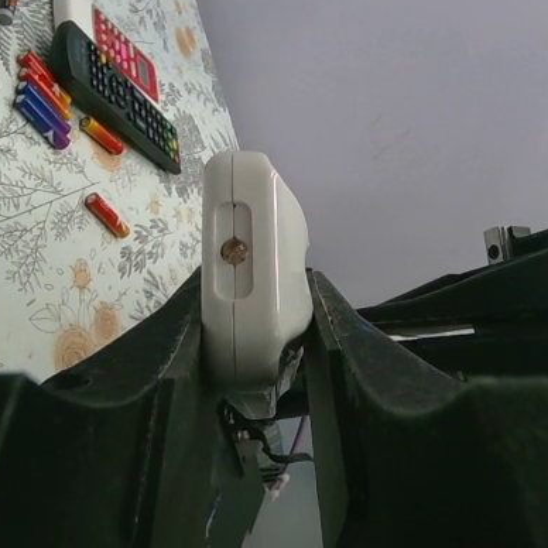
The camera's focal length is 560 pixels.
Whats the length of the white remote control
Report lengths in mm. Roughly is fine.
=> About 47 millimeters.
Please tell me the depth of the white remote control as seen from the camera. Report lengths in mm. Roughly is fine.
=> 103 millimeters or so.
